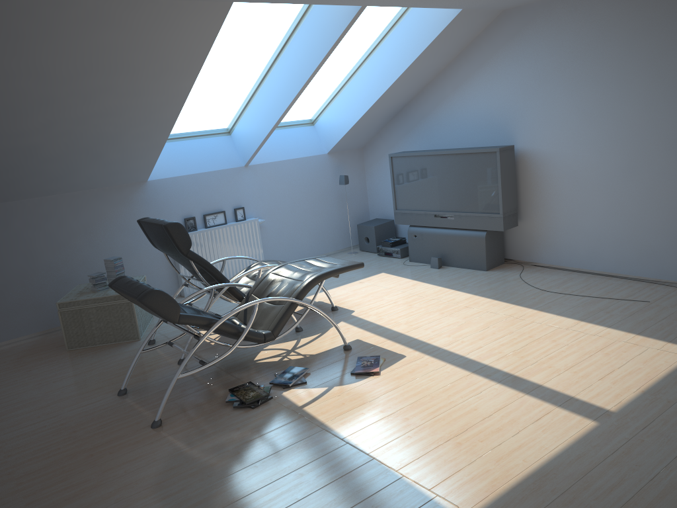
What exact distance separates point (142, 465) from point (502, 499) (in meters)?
2.14

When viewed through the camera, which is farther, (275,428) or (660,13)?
(660,13)

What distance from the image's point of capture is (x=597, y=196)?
6.19 meters

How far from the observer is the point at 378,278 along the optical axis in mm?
7235

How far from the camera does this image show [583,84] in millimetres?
6043

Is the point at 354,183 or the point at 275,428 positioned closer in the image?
the point at 275,428

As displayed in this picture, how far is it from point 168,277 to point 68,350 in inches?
67.6

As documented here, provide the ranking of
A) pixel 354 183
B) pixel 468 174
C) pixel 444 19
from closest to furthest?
pixel 444 19 → pixel 468 174 → pixel 354 183

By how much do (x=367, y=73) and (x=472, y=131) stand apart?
5.08 feet

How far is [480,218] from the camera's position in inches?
273

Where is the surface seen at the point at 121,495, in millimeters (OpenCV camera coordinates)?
(-1234, 1374, 3342)

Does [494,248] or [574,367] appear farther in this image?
[494,248]

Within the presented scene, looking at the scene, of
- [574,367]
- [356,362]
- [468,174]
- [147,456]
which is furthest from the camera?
[468,174]

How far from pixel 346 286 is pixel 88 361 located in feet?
9.71

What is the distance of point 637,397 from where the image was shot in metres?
3.75

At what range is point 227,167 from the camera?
770cm

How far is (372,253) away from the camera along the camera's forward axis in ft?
28.4

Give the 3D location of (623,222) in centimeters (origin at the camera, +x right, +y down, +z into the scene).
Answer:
(293, -32, 603)

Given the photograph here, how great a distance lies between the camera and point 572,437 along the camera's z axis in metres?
3.39

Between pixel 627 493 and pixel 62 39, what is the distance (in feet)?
15.1

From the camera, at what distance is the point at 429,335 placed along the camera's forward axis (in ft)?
17.0

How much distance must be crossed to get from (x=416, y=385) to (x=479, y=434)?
791mm

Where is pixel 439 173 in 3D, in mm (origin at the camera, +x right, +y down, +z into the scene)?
(1255, -994, 7251)
